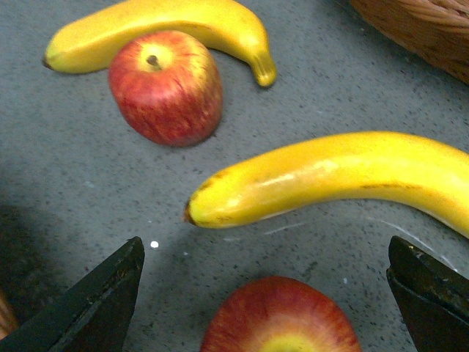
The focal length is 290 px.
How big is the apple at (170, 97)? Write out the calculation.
Real span ~ 7.5 cm
Edges: (149, 33), (186, 146)
Span in pixels = sqrt((186 - 149)**2 + (146 - 33)**2) = 119 px
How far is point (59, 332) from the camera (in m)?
0.06
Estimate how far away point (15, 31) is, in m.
0.29
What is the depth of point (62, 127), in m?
0.23
